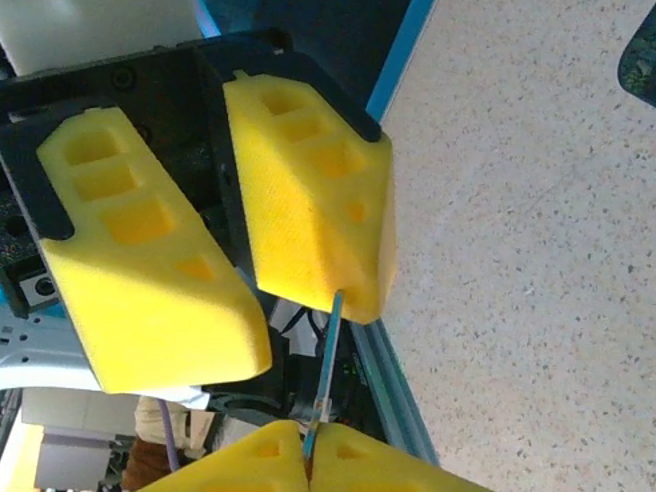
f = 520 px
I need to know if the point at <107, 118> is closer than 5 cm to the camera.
No.

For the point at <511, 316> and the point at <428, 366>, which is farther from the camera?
The point at <428, 366>.

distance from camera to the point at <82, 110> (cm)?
About 11 cm.

